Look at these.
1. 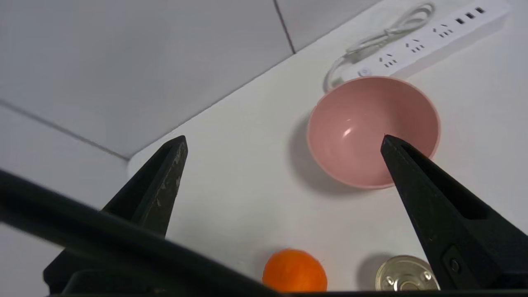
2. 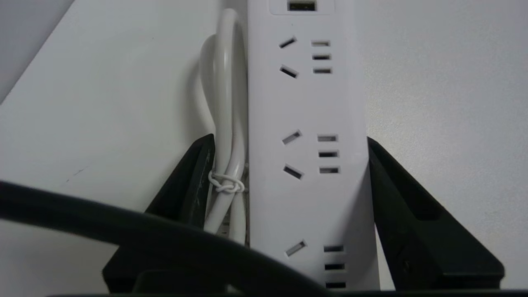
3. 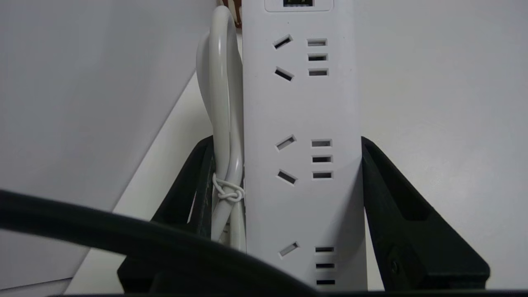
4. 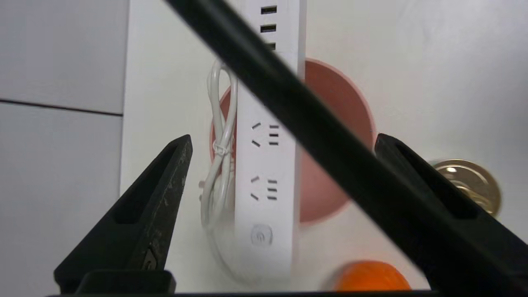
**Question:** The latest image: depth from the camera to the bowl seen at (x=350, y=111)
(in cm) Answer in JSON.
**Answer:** {"value_cm": 22.6}

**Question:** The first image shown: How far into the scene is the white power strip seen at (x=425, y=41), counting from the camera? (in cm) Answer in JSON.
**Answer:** {"value_cm": 38.3}

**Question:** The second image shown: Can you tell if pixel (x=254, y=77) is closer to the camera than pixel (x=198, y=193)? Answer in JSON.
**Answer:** {"value": false}

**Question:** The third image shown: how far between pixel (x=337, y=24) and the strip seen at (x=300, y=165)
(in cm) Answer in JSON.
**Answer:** {"value_cm": 6.1}

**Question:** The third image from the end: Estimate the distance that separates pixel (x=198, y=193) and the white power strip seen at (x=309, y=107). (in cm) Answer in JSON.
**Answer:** {"value_cm": 5.4}

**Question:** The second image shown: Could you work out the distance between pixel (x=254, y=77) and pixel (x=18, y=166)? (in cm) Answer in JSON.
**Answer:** {"value_cm": 12.8}

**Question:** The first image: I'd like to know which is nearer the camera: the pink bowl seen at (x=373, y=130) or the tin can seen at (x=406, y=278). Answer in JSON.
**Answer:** {"value": "tin can"}

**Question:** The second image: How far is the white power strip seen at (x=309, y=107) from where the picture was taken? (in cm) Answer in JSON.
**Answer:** {"value_cm": 10.7}

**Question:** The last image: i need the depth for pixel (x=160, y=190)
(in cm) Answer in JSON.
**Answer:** {"value_cm": 8.5}

